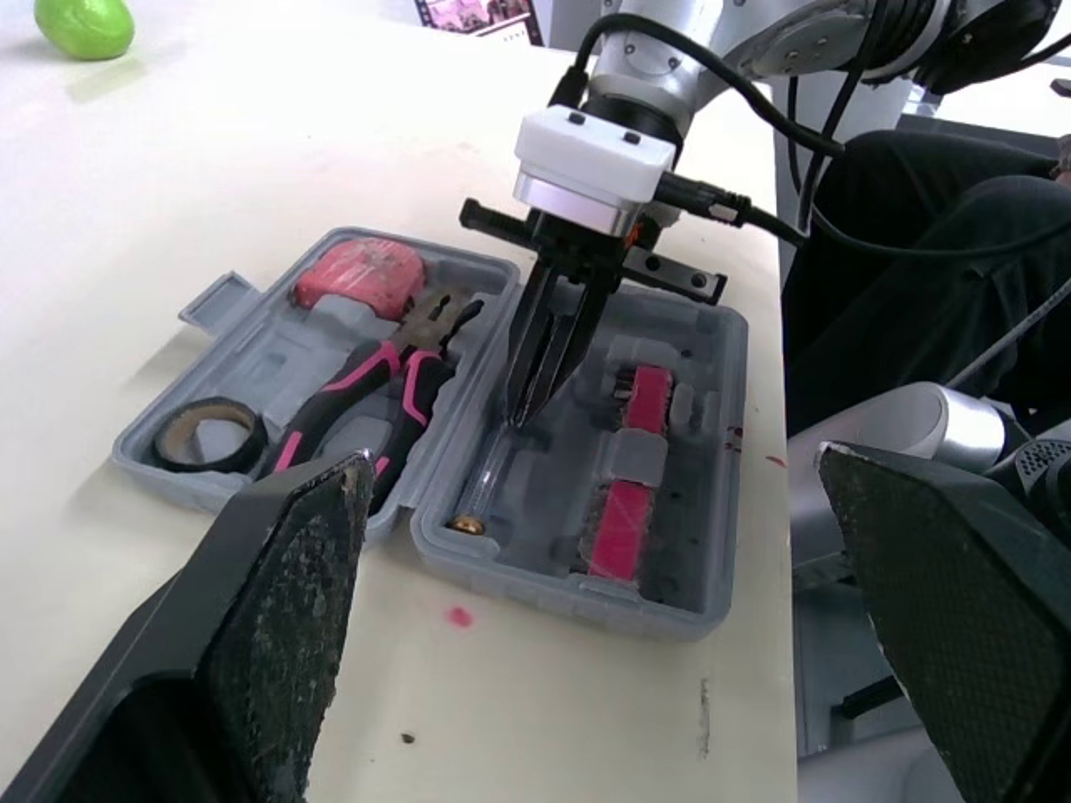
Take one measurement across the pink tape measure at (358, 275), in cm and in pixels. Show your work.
Actual span: about 6.1 cm
Edges: (308, 268), (424, 285)
Span in pixels = sqrt((424 - 308)^2 + (285 - 268)^2) = 117 px
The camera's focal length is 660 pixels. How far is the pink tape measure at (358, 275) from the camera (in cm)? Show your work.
Depth = focal length * actual span / span in pixels = 660 * 6.1 / 117 = 34.4 cm
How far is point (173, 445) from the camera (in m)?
0.26
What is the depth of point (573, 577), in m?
0.22
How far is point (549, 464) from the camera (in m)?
0.28
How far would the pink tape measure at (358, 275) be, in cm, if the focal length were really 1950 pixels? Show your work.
Depth = focal length * actual span / span in pixels = 1950 * 6.1 / 117 = 101.7 cm
